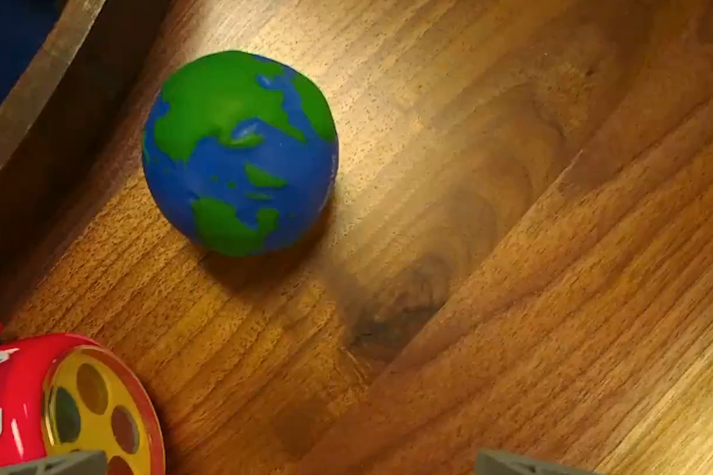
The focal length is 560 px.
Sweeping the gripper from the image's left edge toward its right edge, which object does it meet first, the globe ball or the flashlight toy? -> the flashlight toy
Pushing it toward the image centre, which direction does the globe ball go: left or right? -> right
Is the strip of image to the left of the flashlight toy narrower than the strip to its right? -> yes
